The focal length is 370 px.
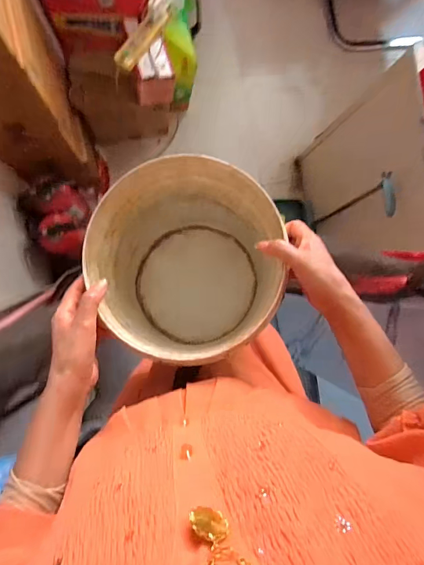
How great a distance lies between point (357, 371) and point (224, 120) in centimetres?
170.2

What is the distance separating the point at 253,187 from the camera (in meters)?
0.45

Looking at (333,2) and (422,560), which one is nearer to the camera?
(422,560)

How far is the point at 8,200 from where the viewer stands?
1.06 meters

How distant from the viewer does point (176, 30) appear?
3.727 ft

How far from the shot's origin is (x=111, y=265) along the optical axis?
53.2cm

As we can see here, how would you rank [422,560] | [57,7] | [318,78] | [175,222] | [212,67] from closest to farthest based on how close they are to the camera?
[422,560]
[175,222]
[57,7]
[318,78]
[212,67]

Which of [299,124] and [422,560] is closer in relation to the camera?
[422,560]

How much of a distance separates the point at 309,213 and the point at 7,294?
1.17 m

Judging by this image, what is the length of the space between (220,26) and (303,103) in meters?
0.53

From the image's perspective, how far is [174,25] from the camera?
3.704 feet

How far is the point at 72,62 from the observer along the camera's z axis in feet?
3.81

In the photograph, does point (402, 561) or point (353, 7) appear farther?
point (353, 7)

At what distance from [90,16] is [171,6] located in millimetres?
242

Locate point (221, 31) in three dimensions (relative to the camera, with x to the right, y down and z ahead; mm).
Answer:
(43, -1137, 1670)

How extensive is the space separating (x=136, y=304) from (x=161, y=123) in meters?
1.00

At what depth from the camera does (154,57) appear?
1.06m

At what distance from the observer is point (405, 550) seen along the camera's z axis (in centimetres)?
19.7

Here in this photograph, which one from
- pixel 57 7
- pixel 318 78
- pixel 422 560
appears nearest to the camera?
pixel 422 560

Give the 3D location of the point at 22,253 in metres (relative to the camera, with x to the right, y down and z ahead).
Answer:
(-0.586, -0.089, 1.139)

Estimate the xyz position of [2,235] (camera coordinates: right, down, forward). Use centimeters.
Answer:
(-59.5, -13.2, 104.5)

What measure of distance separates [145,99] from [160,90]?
0.192 ft

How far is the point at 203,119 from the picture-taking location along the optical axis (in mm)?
1888
